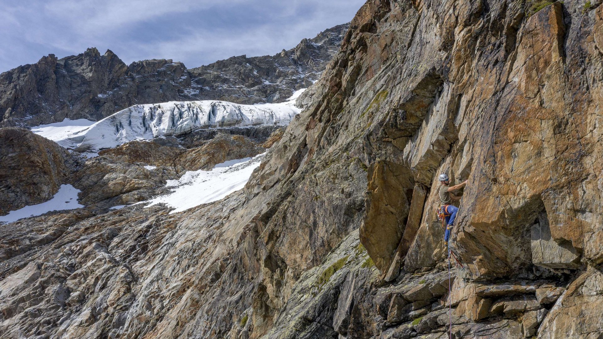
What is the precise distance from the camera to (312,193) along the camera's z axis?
16.2m

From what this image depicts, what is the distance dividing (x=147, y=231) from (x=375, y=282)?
100 ft

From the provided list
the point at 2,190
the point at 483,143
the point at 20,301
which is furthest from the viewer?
the point at 2,190

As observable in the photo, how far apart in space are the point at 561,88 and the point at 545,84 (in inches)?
12.5

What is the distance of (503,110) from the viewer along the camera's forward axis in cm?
719

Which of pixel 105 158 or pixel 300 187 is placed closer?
pixel 300 187

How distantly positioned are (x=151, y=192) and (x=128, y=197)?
3.10m

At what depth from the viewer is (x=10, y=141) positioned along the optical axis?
184 ft

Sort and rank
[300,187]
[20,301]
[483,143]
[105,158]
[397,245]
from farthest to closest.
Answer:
[105,158] → [20,301] → [300,187] → [397,245] → [483,143]

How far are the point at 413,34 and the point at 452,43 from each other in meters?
6.12

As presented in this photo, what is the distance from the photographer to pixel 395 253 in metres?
10.3

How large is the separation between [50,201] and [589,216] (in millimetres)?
64704

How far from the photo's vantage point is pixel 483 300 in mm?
7109

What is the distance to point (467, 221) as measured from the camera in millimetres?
7410

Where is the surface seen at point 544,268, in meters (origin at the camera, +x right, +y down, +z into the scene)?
(4.51, 1.84, 6.52)

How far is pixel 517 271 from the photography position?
7020 mm

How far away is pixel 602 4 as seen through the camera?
596 cm

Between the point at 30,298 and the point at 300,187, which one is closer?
the point at 300,187

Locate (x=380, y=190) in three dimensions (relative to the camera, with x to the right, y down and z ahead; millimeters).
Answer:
(2478, 662, 10977)

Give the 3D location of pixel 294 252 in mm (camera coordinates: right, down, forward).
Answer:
(-327, 3661, 15539)

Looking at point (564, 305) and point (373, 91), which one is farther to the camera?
point (373, 91)

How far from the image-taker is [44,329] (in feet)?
83.5

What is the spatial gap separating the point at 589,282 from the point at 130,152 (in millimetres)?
72616
